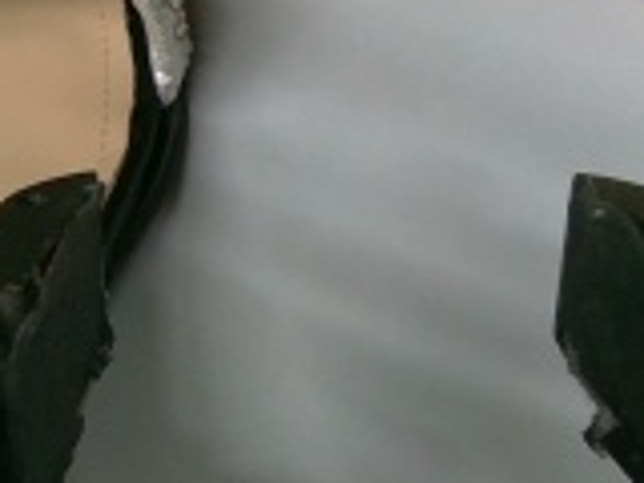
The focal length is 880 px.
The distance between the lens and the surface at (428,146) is 0.173 meters.
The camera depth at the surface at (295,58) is 0.184 meters.
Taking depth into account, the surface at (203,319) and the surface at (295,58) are 0.059 meters apart.
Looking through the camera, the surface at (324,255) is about 0.169 meters away.
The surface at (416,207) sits 0.169 meters from the camera.
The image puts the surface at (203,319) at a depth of 0.168 meters.
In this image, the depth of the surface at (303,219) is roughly 0.172 meters.
